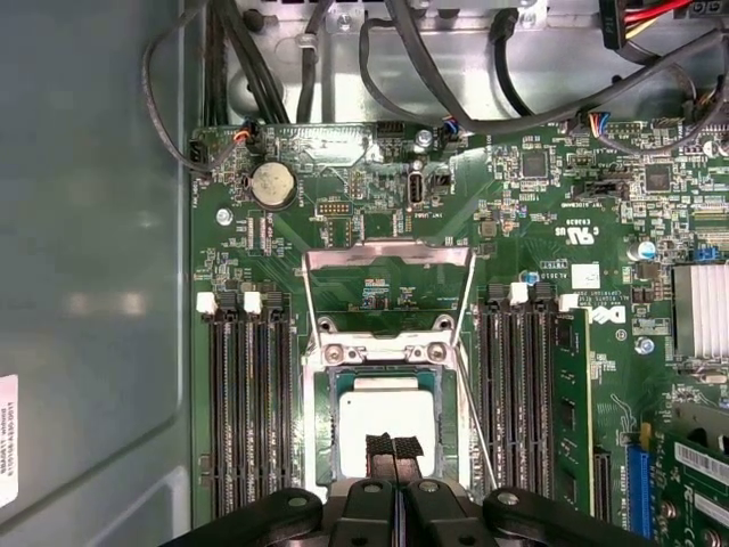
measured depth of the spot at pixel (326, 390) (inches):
8.2
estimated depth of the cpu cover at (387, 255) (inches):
8.3
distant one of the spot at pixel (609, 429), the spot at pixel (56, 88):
spot at pixel (609, 429)
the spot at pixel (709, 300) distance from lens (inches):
7.8
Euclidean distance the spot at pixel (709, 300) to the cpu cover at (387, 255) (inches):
5.7
